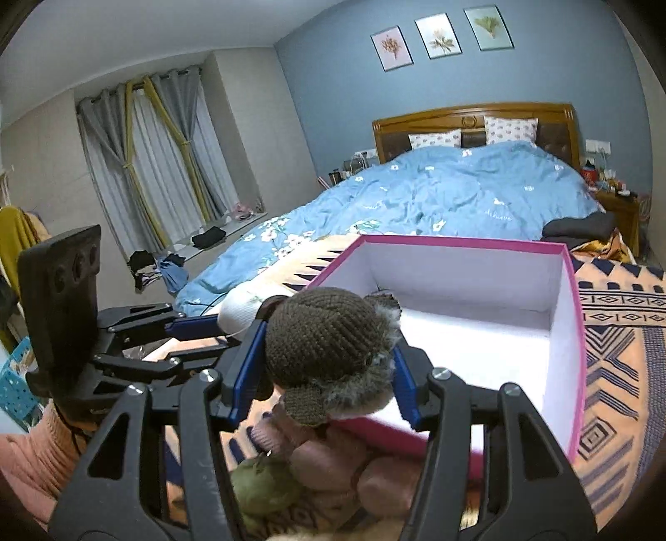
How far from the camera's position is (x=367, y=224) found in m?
0.858

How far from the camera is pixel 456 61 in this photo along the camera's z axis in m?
1.292

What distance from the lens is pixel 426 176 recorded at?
4.057 feet

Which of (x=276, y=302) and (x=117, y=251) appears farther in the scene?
(x=117, y=251)

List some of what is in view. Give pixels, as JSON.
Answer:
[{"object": "pink box", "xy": [570, 333]}]

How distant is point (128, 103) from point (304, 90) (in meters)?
1.817

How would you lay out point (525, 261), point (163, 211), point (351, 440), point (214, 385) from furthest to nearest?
point (163, 211) > point (525, 261) > point (351, 440) > point (214, 385)

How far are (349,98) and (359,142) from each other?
0.453 meters

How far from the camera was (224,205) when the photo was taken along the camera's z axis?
95.53 inches

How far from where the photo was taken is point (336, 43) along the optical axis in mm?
1774

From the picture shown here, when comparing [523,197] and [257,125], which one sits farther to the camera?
[257,125]

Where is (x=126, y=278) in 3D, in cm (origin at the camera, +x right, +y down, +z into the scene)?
(-154.6, 13.6, 158.7)

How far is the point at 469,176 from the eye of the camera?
1086 millimetres

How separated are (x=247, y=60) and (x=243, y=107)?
0.611 meters

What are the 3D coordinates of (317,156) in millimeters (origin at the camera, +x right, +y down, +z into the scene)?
(-53, -1160, 2679)

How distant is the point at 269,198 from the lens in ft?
7.883

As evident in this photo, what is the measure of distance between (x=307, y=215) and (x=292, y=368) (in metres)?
1.177

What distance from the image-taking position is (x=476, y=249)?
0.864 ft
